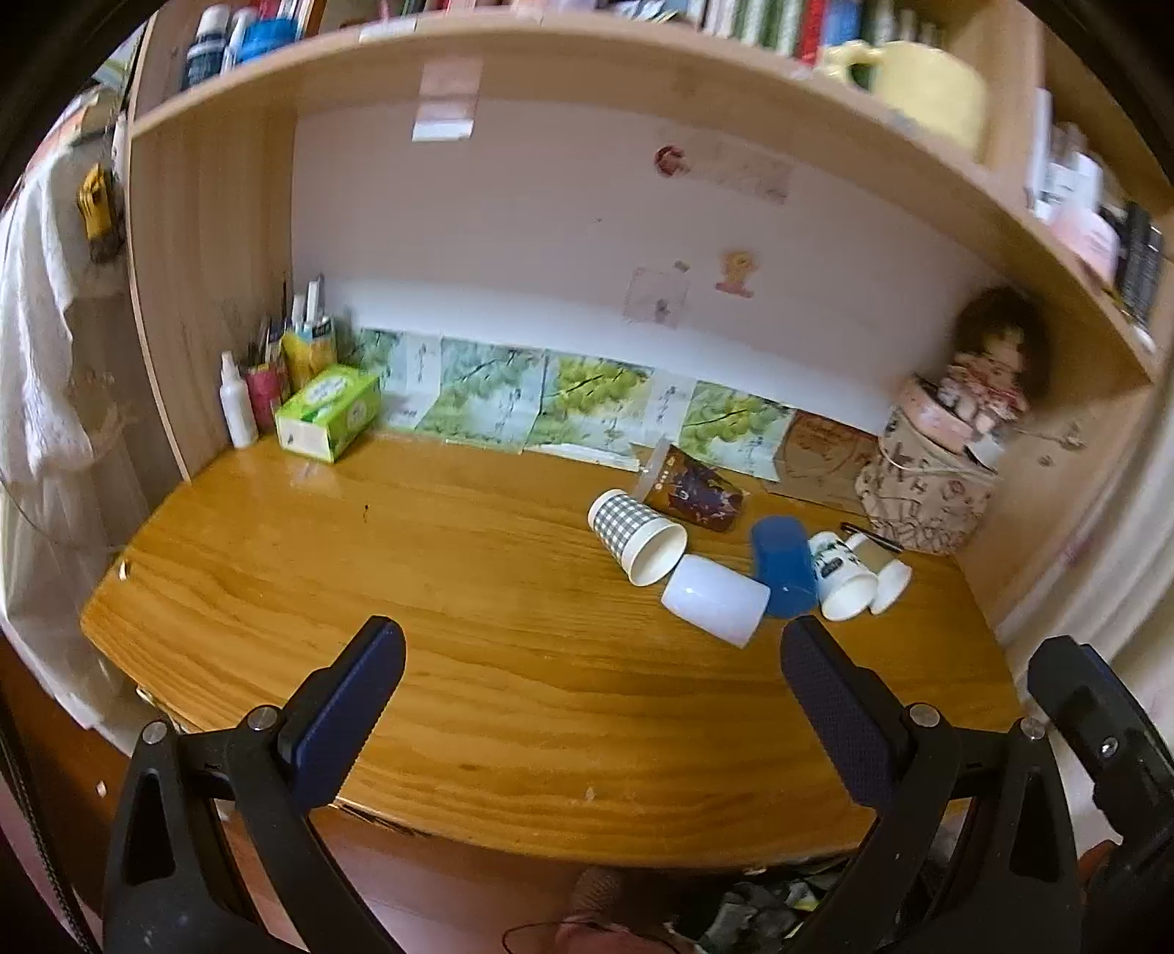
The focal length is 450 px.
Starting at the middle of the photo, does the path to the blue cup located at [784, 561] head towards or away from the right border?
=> towards
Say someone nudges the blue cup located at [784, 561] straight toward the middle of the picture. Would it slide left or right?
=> left
